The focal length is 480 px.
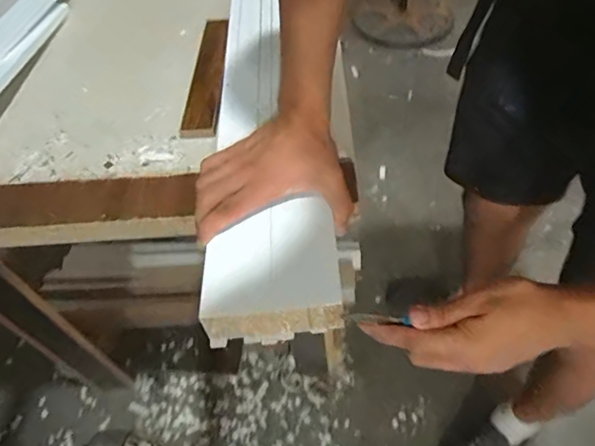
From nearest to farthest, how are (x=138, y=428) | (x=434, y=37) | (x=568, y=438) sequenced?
(x=568, y=438) → (x=138, y=428) → (x=434, y=37)

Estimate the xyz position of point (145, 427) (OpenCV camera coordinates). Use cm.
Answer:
(-36.4, 49.3, 121.3)

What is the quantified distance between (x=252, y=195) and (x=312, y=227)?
0.218 ft

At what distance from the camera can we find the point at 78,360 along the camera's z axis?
47.26 inches

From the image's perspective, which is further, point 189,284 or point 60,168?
point 189,284

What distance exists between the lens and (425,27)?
6.690 ft

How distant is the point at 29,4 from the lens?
78.3 centimetres

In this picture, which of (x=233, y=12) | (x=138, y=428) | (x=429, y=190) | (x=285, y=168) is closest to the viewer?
(x=285, y=168)

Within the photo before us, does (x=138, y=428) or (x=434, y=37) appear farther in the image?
(x=434, y=37)

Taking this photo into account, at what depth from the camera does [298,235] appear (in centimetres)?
45.6

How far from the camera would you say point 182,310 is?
44.48 inches

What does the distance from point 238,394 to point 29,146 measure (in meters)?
0.818

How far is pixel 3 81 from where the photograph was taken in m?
0.688

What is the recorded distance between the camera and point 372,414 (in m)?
1.169

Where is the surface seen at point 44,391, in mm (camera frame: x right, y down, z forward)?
(-637, 423, 1283)

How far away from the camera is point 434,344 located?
1.371 feet

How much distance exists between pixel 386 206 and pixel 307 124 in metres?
1.100

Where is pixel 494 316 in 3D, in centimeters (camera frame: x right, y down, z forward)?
(16.6, 7.8, 39.5)

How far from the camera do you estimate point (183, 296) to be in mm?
1147

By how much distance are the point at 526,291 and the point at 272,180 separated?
0.250 meters

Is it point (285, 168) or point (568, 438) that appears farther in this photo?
point (568, 438)

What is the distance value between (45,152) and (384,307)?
96.6cm

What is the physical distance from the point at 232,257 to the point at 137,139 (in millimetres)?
285
